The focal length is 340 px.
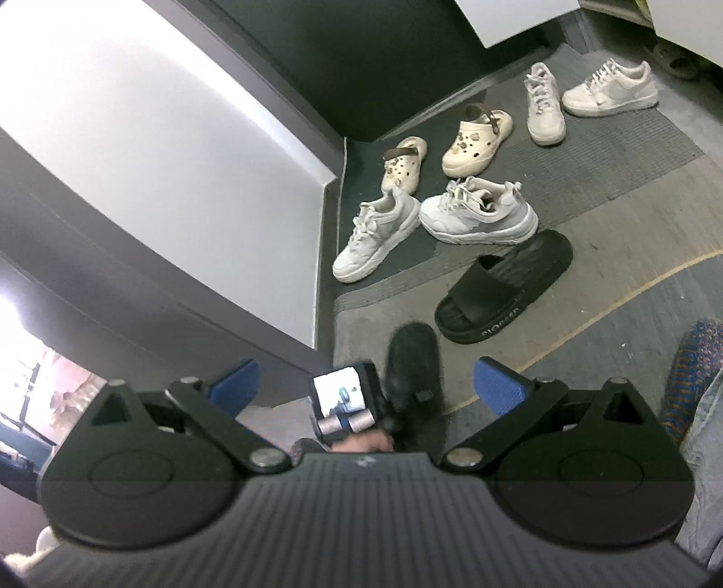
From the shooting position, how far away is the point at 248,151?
87.9 cm

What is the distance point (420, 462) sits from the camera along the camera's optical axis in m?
0.057

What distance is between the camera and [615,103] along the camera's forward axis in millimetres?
493

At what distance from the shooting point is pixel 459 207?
0.592m

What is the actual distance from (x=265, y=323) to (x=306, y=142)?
66.5cm

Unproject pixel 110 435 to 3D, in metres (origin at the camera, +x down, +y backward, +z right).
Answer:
(0.033, -0.051, -0.056)

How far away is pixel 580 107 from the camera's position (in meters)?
0.568

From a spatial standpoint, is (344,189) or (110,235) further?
(344,189)

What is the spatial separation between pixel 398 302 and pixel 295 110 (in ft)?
2.302

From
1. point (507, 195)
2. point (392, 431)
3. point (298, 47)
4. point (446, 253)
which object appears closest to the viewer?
point (392, 431)

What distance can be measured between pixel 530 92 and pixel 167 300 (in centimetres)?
86.5

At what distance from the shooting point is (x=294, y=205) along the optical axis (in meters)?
0.968

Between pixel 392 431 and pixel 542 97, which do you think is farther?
pixel 542 97

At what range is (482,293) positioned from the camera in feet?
1.762

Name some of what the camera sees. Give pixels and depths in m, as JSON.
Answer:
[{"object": "pale white wall panel", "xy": [136, 135], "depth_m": 0.538}, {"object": "grey ribbed floor mat", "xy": [633, 172], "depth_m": 0.465}, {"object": "darker green carpet strip", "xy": [362, 154], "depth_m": 1.144}]

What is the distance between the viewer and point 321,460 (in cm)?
5.7

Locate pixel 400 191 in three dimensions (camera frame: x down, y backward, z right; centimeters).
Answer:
(-22.0, -76.7, 7.7)

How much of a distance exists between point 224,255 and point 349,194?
0.524 meters
